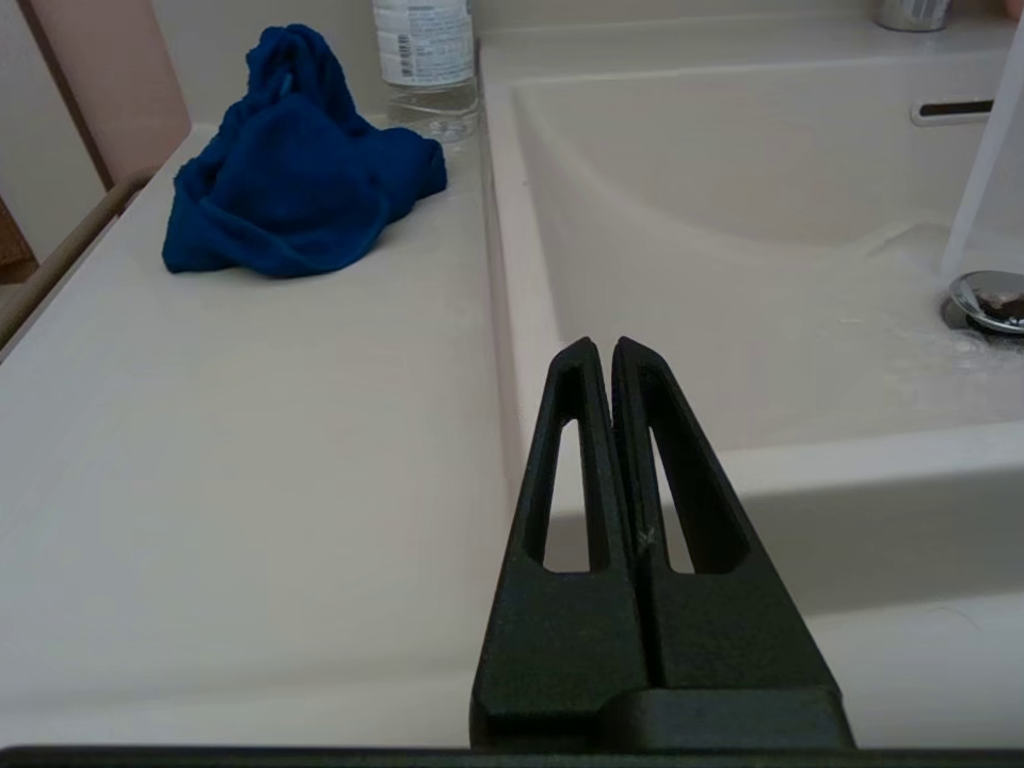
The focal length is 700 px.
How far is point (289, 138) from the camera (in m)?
0.342
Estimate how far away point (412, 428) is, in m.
0.264
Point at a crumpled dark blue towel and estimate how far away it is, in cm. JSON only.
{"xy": [292, 176], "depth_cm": 34.6}
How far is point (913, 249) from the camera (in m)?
0.475
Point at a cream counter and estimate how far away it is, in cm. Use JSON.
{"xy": [181, 427], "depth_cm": 26.8}
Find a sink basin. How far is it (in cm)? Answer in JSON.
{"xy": [767, 214], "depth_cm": 46.4}
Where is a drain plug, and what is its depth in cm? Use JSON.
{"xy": [1011, 305], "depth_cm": 41.2}
